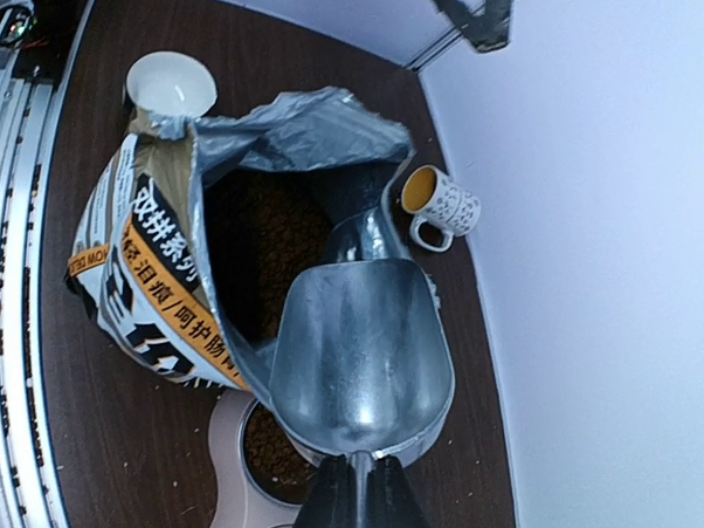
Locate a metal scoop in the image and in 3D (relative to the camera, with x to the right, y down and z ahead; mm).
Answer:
(361, 356), at (3, 32, 137)

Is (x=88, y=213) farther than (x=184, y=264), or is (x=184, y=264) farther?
(x=88, y=213)

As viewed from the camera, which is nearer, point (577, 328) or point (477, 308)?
point (577, 328)

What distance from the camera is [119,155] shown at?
0.771 feet

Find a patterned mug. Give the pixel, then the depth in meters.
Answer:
(443,205), 0.624 meters

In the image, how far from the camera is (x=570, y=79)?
608 mm

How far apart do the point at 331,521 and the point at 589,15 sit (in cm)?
85.1

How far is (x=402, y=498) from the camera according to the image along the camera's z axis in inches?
2.76

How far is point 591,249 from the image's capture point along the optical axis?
0.595 metres

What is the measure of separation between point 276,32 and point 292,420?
697 mm

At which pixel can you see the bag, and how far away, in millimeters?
[269, 251], 312 millimeters

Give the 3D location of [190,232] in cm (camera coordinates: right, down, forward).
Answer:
(-6.4, -1.2, 14.7)

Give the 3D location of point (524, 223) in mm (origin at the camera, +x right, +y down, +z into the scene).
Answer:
(324, -76, 695)

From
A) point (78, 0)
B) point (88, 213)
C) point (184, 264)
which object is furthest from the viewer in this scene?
point (78, 0)

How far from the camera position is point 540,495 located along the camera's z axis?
62.5 cm

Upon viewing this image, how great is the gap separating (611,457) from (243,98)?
2.765ft

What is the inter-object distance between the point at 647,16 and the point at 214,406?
901mm

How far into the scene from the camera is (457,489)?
565 millimetres

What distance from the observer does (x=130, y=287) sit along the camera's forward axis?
17.6 cm

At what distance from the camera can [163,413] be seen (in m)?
0.356
